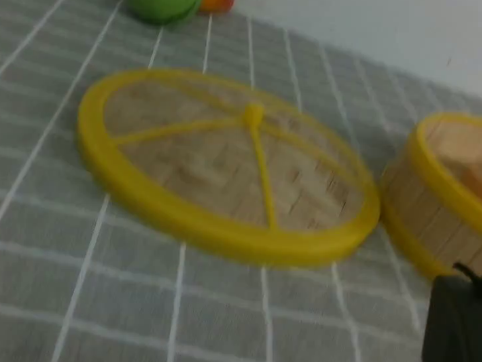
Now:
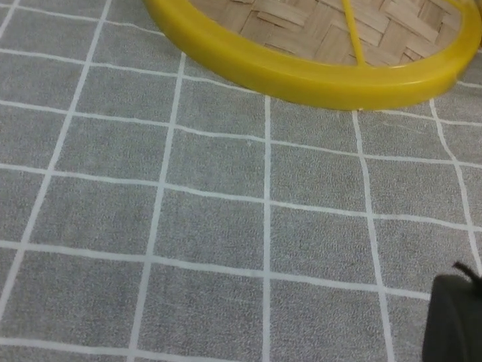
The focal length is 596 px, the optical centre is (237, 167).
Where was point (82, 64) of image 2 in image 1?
[4, 197]
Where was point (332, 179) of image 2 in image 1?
[237, 331]
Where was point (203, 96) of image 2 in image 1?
[121, 238]
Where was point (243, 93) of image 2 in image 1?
[161, 240]
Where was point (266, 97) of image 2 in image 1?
[182, 246]
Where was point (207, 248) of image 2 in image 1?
out of view
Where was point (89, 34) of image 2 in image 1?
[16, 169]
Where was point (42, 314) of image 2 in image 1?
out of view
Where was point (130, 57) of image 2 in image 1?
[54, 194]
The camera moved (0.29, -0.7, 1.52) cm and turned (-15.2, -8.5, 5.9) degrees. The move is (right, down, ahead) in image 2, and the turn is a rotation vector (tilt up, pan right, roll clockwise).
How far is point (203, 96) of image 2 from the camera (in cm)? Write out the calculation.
Match in image 1: (121, 238)
Lens distortion: small
Without the rotation = (121, 238) rotated by (15.2, 8.5, -5.9) degrees = (211, 86)
Shift in y = 86 - 96 = -10 px
Pixels from centre = 86 - 167 = -81 px
Depth = (focal length * move down - pixels from centre * move ahead) / shift = (596 * (-0.7) - (-81) * 1.52) / (-10) = (-417.2 - (-123.12)) / (-10) = -294.08 / (-10) = 29.4 cm
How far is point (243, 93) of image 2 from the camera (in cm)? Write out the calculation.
Match in image 1: (161, 240)
Lens distortion: small
Without the rotation = (161, 240) rotated by (15.2, 8.5, -5.9) degrees = (250, 84)
Shift in y = 84 - 93 = -9 px, too small to triangulate
Depth by eye ≈ 30.3 cm
